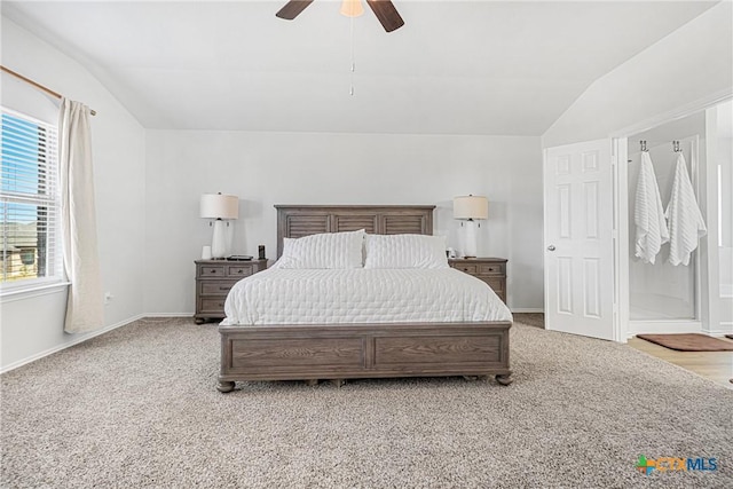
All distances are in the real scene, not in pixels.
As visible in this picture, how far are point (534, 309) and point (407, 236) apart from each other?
98.1 inches

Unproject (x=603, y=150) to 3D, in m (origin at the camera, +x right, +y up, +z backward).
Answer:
(2.42, 0.96, -3.38)

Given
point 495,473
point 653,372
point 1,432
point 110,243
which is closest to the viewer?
point 495,473

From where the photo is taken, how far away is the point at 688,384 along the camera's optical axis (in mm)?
2312

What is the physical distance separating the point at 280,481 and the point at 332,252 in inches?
84.2

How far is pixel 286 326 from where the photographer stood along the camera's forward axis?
2209 millimetres

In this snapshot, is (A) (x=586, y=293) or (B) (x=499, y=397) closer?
(B) (x=499, y=397)

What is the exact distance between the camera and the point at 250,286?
2.27 metres

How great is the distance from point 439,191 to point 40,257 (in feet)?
14.4

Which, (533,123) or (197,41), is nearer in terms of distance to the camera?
(197,41)

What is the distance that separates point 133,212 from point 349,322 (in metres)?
3.53

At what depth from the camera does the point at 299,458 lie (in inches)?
59.7

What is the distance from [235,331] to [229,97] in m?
2.88

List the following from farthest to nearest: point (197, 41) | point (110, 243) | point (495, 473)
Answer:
point (110, 243), point (197, 41), point (495, 473)

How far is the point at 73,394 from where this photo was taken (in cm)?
215

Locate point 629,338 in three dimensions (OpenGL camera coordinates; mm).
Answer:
(2761, -987, -3471)

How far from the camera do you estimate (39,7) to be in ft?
8.48

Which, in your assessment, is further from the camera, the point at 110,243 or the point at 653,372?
the point at 110,243

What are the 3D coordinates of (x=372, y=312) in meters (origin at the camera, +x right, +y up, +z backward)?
(0.04, -0.47, -2.28)

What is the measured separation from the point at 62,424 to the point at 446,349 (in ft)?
7.45

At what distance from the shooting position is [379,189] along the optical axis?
181 inches

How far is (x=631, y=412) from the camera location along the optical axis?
191 centimetres

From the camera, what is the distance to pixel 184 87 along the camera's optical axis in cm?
363
